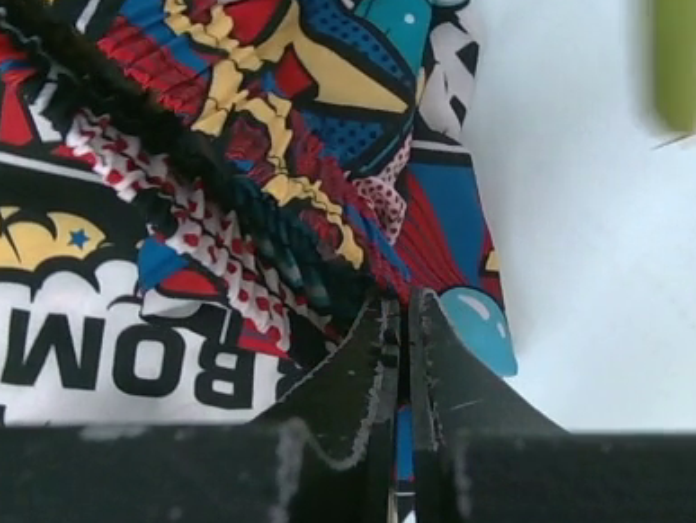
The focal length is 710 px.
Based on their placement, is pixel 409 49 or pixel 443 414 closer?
pixel 443 414

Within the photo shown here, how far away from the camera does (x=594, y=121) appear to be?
0.811 feet

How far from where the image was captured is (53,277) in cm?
23.9

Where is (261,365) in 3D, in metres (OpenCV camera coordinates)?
(-0.029, 0.035, 0.245)

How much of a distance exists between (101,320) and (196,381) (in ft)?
0.12

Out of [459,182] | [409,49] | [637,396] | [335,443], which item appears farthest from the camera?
[637,396]

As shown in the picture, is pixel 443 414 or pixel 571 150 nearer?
pixel 443 414

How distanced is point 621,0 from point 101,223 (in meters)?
0.20

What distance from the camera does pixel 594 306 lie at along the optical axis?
25.5cm

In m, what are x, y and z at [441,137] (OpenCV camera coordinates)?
(0.031, -0.042, 0.232)

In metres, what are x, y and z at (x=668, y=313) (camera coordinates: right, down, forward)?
(0.120, 0.020, 0.256)

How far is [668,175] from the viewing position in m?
0.25

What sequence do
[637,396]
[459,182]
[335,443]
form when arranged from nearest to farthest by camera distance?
[335,443], [459,182], [637,396]

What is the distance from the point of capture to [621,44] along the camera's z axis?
0.800ft

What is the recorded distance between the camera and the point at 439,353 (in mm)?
104

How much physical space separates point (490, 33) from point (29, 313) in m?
0.18

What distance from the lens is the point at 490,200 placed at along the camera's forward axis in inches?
9.85

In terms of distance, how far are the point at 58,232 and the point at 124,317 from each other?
35mm

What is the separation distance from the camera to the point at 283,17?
0.658ft

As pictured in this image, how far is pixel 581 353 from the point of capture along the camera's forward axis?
10.13 inches

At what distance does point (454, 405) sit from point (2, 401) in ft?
0.67

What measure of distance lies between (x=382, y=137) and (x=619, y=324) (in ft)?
0.40

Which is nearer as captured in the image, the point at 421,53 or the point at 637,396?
the point at 421,53
